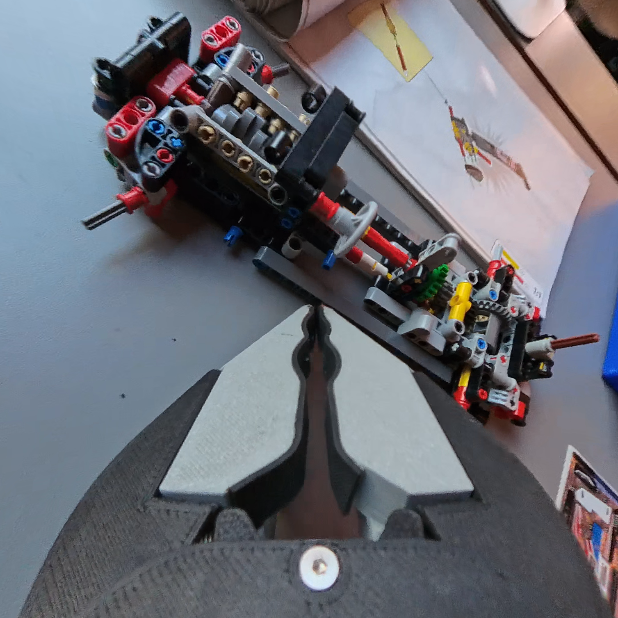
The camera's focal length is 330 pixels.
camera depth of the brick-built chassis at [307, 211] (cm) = 12.9
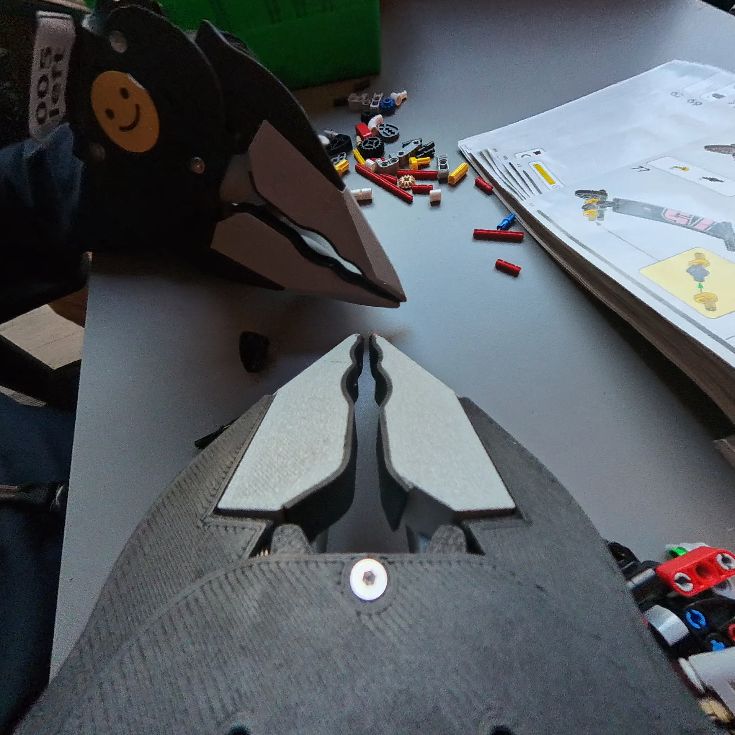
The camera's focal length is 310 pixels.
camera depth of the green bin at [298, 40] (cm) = 28.0
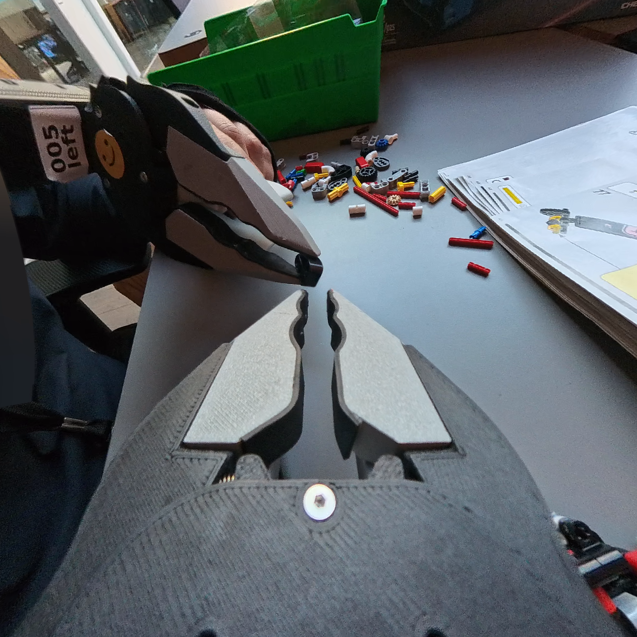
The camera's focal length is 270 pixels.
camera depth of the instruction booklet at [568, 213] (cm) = 19.3
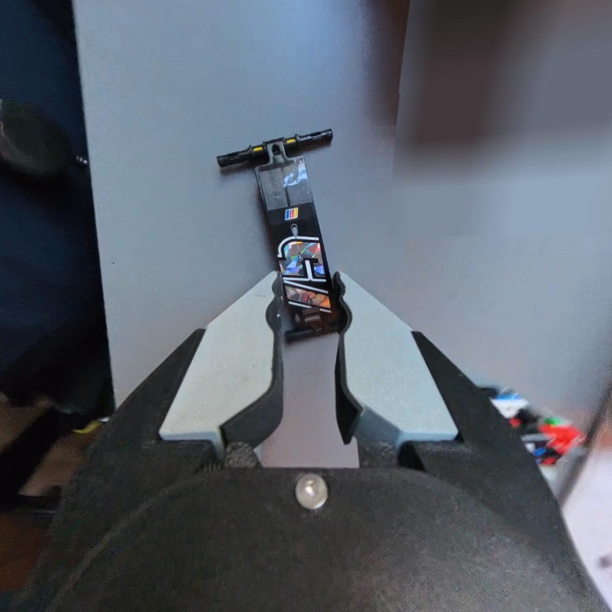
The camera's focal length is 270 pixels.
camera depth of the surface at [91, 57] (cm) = 12.0
